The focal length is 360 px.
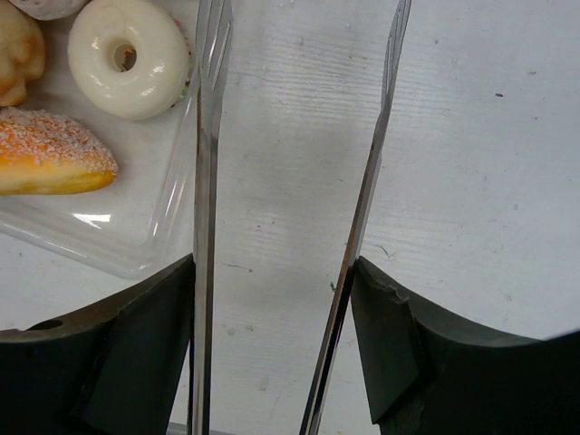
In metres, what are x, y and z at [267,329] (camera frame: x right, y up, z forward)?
(-0.018, -0.084, 0.278)

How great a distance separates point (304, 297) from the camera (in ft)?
0.88

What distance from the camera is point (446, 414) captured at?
64 millimetres

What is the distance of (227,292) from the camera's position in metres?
0.27

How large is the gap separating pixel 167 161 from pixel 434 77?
7.31 inches

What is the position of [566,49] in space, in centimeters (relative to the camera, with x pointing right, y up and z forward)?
(16.5, 10.3, 21.0)

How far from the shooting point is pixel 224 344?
28.6cm

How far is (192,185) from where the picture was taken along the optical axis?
0.829 ft

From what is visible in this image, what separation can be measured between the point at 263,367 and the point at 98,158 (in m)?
0.20

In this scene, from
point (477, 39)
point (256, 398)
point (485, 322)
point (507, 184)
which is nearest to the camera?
point (477, 39)

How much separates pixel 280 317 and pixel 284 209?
3.38 inches

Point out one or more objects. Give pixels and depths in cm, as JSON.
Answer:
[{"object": "sugared pastry", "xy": [50, 162], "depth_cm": 20.2}, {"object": "white doughnut", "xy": [127, 57], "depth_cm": 21.0}]

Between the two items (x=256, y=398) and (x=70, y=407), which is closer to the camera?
(x=70, y=407)

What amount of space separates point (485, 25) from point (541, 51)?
37 millimetres

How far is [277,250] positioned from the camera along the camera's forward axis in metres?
0.26

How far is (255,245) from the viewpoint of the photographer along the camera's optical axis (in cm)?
26.1

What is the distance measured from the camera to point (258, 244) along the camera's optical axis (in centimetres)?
26.0

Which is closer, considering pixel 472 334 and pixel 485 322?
pixel 472 334
